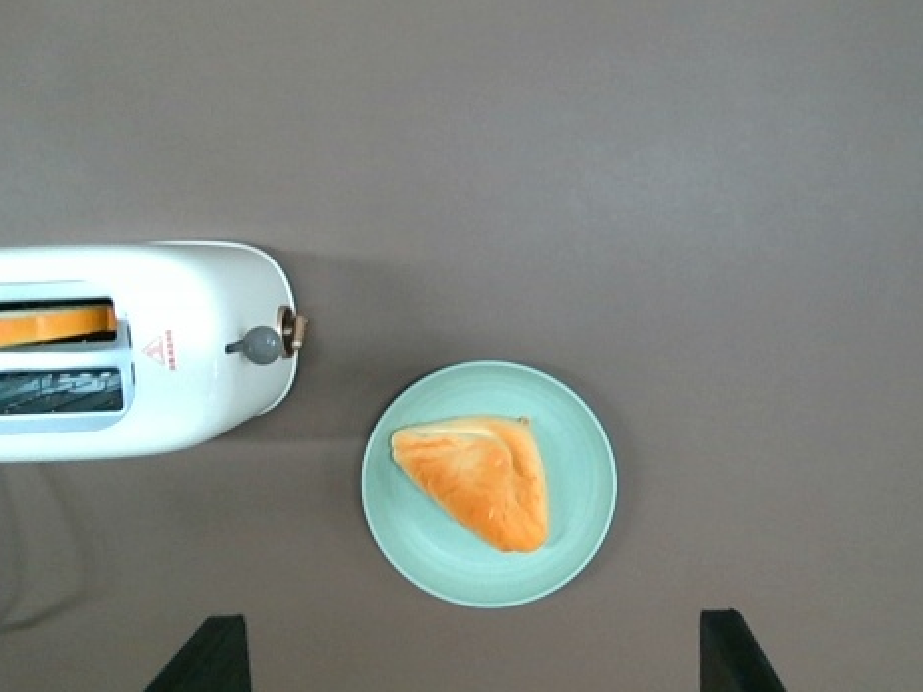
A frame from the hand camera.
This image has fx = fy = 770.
What do the fingertips have to move, sideways, up/down and forward/back, to reach the red triangle seen at (x=160, y=346)?
Left 207mm, up 14mm, forward 293mm.
What do the fingertips have to move, sideways, up/down and forward/back, to reach the button seen at (x=257, y=343)?
Left 161mm, up 12mm, forward 323mm.
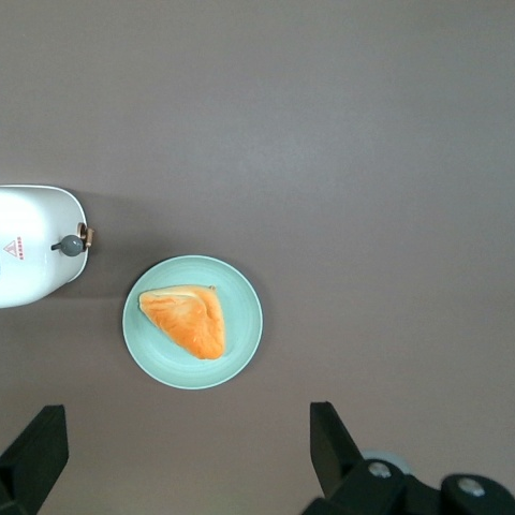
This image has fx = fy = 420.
What do the fingertips have to move, sideways, up/down and forward/back, to reach the button seen at (x=70, y=245)?
Left 155mm, up 29mm, forward 306mm.
What do the fingertips have to move, sideways, up/down and forward/back, to reach the red triangle seen at (x=18, y=249)?
Left 197mm, up 28mm, forward 274mm.
